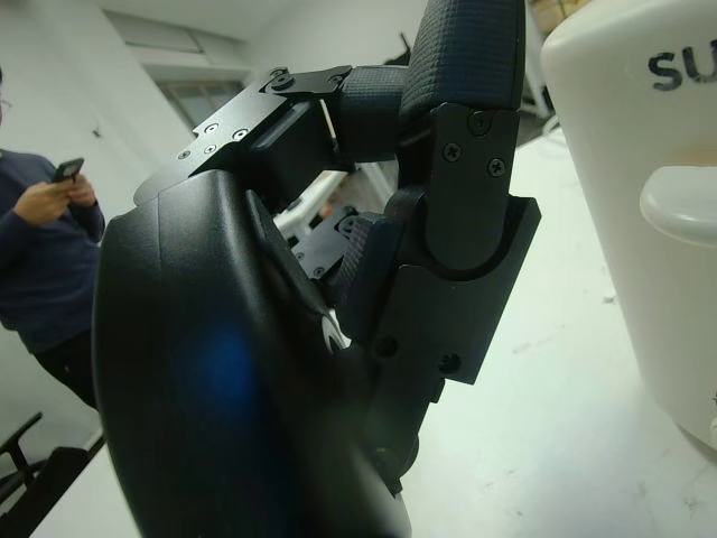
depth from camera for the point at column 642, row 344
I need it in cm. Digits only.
11.7
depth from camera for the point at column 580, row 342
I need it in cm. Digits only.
17.9
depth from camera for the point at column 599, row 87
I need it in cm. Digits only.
7.3
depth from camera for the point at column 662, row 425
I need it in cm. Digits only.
13.0
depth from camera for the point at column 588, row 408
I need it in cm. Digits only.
15.1
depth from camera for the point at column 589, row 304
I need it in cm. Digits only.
19.4
